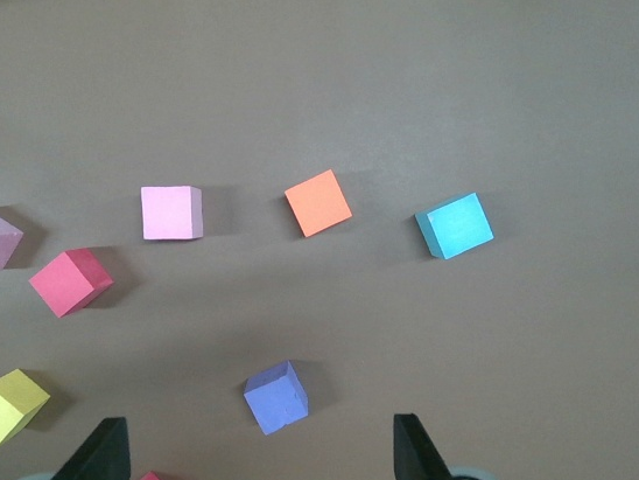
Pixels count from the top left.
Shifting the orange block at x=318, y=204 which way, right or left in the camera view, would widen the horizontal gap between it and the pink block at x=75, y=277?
right
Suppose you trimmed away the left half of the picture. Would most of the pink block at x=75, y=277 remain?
no
